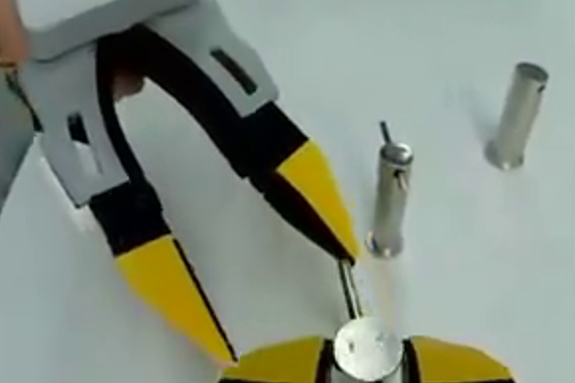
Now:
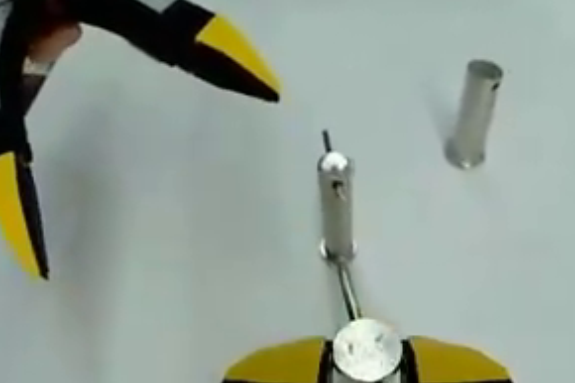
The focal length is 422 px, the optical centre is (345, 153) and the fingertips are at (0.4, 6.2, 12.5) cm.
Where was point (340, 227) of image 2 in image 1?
[390, 219]
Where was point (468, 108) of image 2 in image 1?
[513, 109]
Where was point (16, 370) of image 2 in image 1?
[27, 361]
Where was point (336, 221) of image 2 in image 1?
[387, 212]
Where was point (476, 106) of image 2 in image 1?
[522, 107]
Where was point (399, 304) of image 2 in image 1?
[432, 300]
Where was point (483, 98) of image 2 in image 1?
[529, 99]
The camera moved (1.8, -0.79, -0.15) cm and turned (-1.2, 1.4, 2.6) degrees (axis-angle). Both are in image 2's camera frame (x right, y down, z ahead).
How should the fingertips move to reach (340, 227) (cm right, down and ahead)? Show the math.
Match in image 1: (390, 219)
Lens distortion: small
With the camera's turn undone = (390, 219) rotated by (1.2, -1.4, -2.6) degrees = (382, 208)
Shift in x = 382 - 340 = 42 px
Pixels from centre = 382 - 345 = 37 px
Depth = (focal length · move right - pixels from centre · move ahead) / shift = (422 · 1.8 - 37 · (-0.15)) / 42 = (759.6 - (-5.55)) / 42 = 765.15 / 42 = 18.2 cm
Right of the camera = (x - centre x) · depth / focal length = (340 - 345) · 18.2 / 422 = -0.2 cm
Down from the camera = (y - centre y) · depth / focal length = (227 - 153) · 18.2 / 422 = 3.2 cm
From the fingertips = (right, down, depth) - fingertips = (-0.2, 3.2, 18.2) - (0.4, 6.2, 12.5) = (-0.6, -3.0, 5.7) cm
Between the fingers? no
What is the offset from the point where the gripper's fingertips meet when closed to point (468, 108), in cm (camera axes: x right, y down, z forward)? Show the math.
Match in image 1: (513, 109)
Lens distortion: too large to triangulate
Estimated depth ≈ 22.0 cm
Right of the camera ≈ 6.6 cm
Down from the camera ≈ -2.5 cm
From the fingertips = (right, down, depth) - fingertips = (6.6, -2.5, 22.0) - (0.4, 6.2, 12.5) = (6.2, -8.7, 9.5) cm
Between the fingers? no
